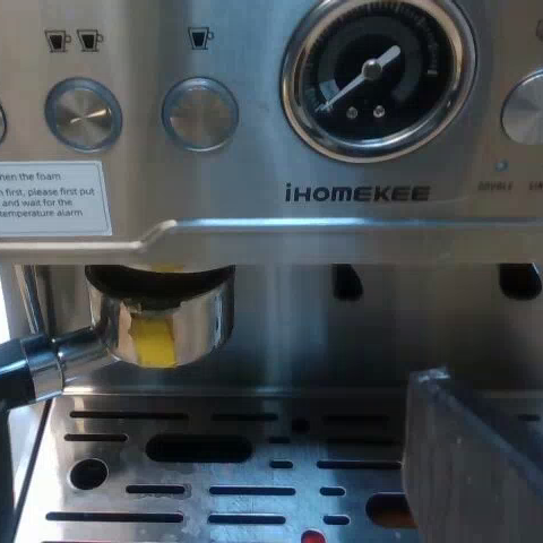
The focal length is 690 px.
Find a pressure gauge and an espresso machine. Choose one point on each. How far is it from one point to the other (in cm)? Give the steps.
Pressure gauge: pixel (378, 76), depth ≈ 17.4 cm
Espresso machine: pixel (252, 212), depth ≈ 19.8 cm
Offset in the image plane ≈ 4.3 cm
Depth offset = 19.8 - 17.4 = 2.4 cm
Distance = √(offset in the image plane² + depth offset²) = √(4.3² + 2.4²) = 4.9 cm
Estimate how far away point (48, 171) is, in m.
0.193
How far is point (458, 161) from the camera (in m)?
0.187
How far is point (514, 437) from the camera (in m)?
0.083
